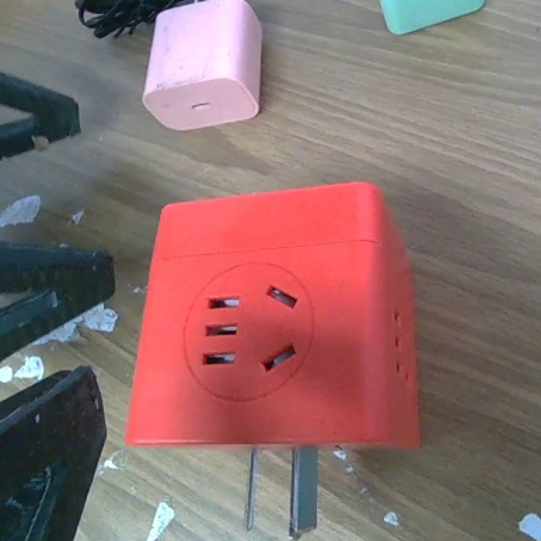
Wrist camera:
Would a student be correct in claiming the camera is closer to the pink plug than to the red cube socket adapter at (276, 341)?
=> no
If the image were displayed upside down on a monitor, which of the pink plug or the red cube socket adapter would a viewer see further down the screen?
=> the pink plug
